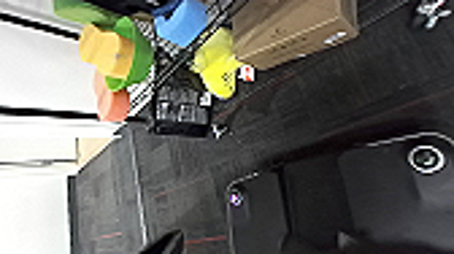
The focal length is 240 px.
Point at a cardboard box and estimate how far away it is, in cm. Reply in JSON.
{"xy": [285, 28], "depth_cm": 64.0}
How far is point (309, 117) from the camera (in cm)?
93.8
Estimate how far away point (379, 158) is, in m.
0.553
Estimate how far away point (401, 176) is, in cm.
51.9
